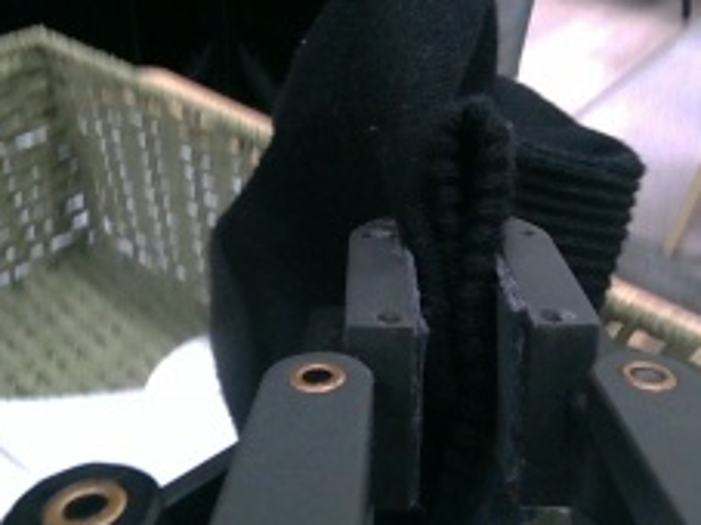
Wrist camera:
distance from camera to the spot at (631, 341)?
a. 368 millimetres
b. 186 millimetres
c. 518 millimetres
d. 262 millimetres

b. 186 millimetres

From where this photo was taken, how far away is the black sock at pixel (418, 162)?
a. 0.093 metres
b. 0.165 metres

a. 0.093 metres

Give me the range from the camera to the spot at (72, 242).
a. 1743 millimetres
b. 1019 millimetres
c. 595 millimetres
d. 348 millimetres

d. 348 millimetres

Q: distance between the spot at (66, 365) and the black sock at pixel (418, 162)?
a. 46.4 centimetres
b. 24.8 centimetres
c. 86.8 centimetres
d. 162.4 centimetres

b. 24.8 centimetres

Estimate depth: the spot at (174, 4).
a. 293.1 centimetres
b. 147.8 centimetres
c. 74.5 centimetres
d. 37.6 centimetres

b. 147.8 centimetres

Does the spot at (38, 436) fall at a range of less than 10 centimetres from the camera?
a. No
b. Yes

a. No

